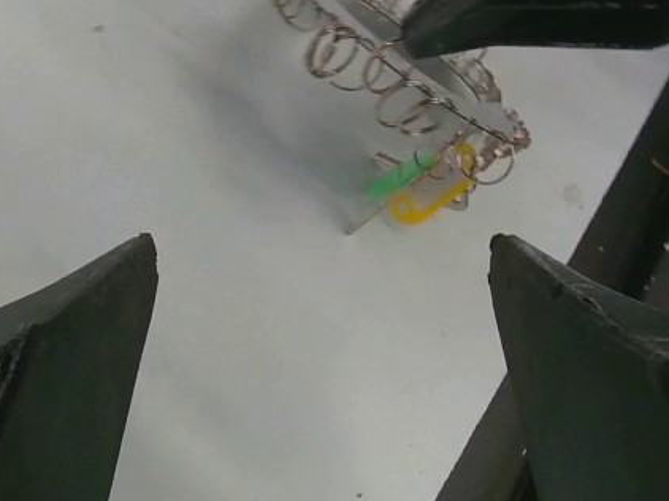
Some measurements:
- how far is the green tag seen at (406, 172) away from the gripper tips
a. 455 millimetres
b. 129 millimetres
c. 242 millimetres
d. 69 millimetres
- b
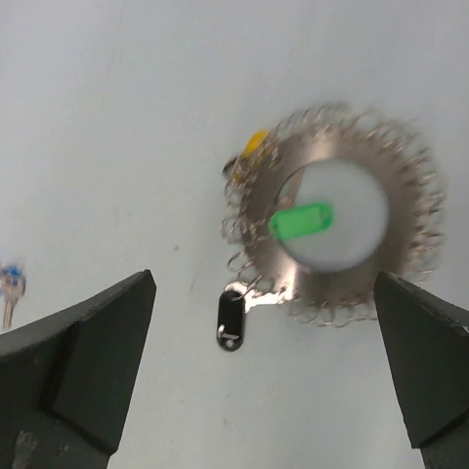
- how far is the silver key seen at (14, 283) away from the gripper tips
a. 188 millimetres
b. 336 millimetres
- b
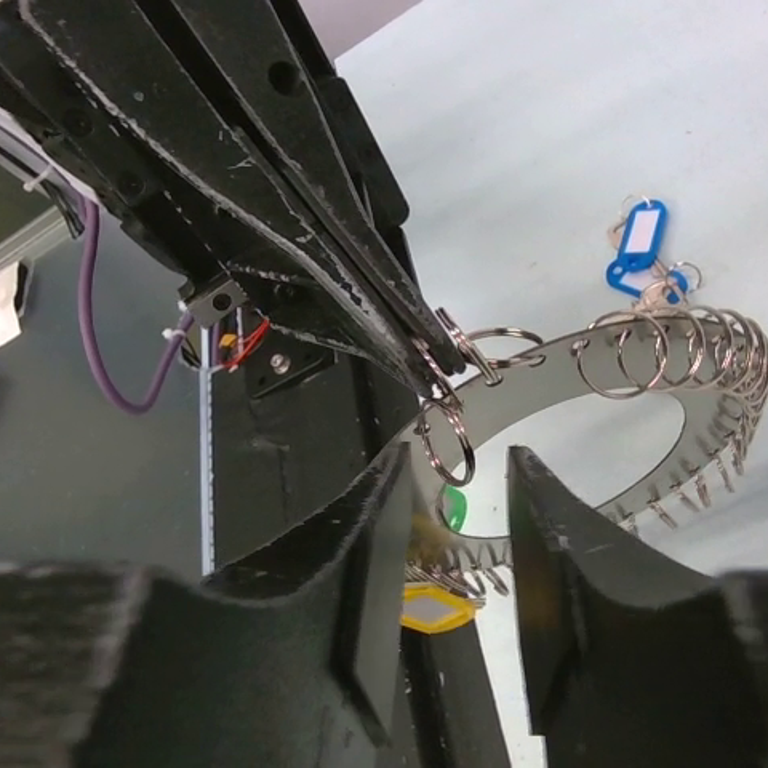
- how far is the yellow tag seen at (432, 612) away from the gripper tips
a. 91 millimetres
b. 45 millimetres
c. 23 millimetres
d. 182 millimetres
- a
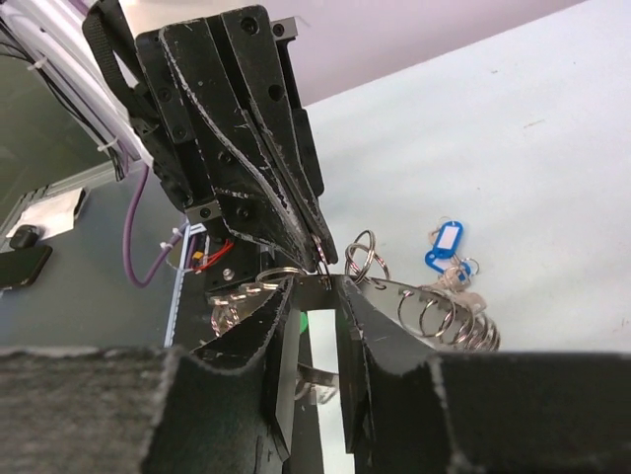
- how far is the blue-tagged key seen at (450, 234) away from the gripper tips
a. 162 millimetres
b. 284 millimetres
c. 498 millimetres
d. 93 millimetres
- b
